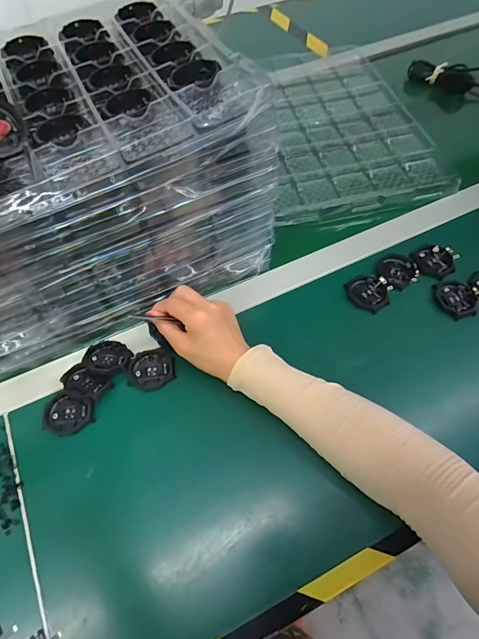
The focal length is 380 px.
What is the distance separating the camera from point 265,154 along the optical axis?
0.39 meters

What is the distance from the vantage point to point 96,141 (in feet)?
1.17

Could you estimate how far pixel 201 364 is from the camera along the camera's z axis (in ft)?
1.32

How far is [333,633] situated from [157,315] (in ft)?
3.25

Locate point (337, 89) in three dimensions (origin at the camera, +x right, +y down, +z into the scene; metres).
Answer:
(0.193, -0.452, 0.765)

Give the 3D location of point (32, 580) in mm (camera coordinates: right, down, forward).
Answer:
(-186, 236, 332)

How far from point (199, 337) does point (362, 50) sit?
87.9cm

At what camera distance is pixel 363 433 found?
349mm

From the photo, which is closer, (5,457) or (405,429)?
(405,429)

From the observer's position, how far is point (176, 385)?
1.392ft

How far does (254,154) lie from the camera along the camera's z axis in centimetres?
38.9

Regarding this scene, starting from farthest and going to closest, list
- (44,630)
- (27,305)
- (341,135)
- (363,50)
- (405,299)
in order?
(363,50) → (341,135) → (405,299) → (27,305) → (44,630)

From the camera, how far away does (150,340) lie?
17.72 inches

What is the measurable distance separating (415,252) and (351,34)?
37.72 inches

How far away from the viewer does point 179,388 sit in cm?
42.3

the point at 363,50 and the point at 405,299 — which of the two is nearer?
the point at 405,299

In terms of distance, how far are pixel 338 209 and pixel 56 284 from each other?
40.6 centimetres

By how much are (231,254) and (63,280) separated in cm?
19.8

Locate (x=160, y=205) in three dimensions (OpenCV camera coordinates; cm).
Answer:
(-7.6, -10.9, 36.7)

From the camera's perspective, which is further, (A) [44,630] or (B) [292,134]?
(B) [292,134]

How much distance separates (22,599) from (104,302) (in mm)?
294

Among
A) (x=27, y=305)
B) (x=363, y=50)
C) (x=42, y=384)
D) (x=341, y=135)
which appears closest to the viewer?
(x=27, y=305)

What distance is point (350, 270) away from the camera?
1.652ft
